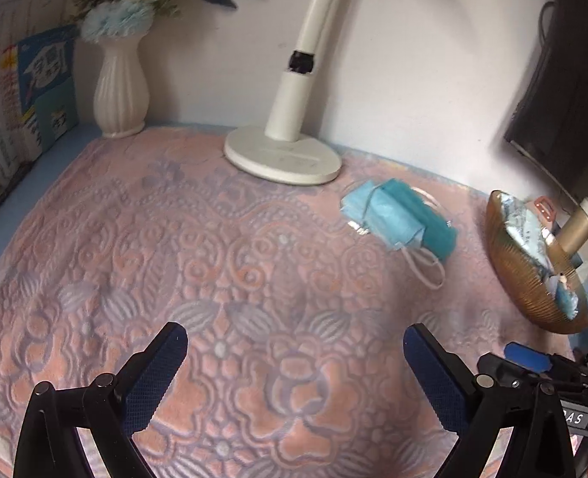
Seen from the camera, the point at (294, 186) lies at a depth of 29.1 centimeters.
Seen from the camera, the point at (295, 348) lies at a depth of 16.6 centimeters.
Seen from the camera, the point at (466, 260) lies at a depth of 28.4 centimeters.
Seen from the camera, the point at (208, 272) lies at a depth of 18.9 centimeters.
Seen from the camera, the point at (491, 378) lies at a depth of 5.6 centimeters.
